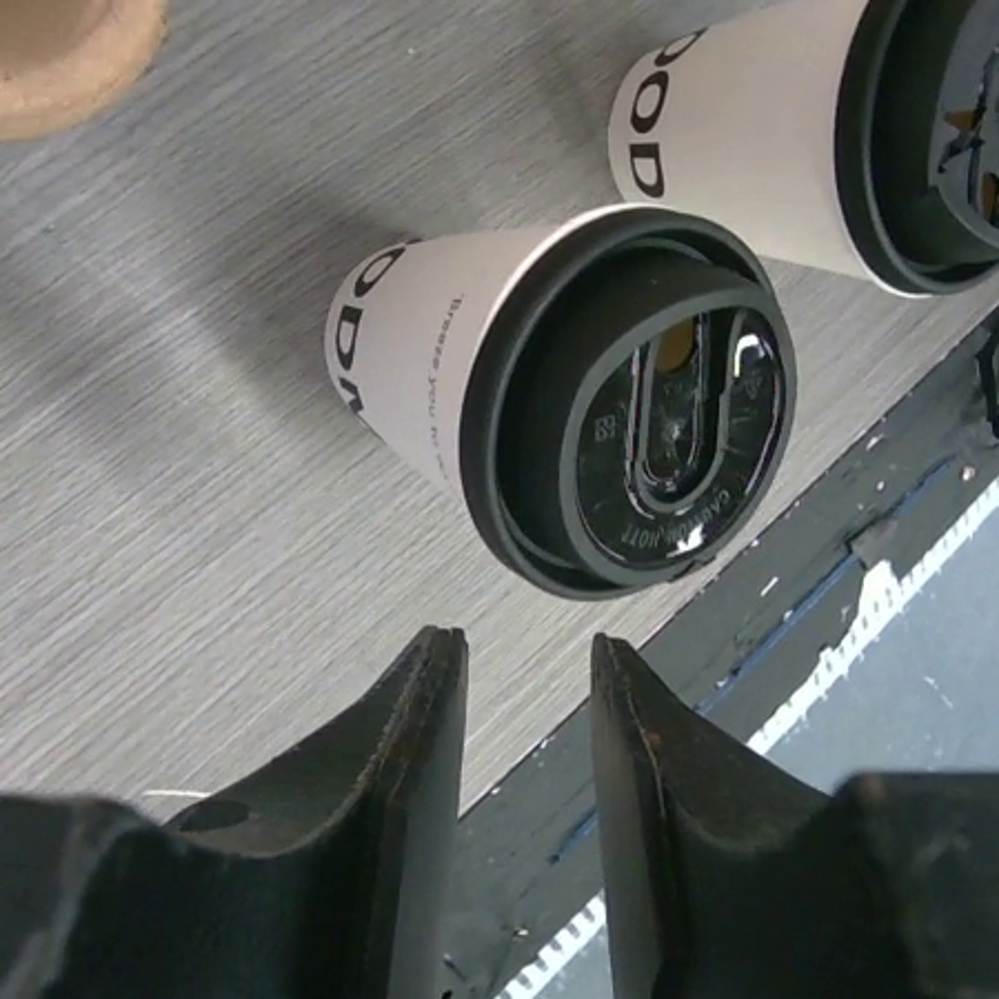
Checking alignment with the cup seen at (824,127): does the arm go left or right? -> right
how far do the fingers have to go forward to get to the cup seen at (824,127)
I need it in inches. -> 5.4 inches
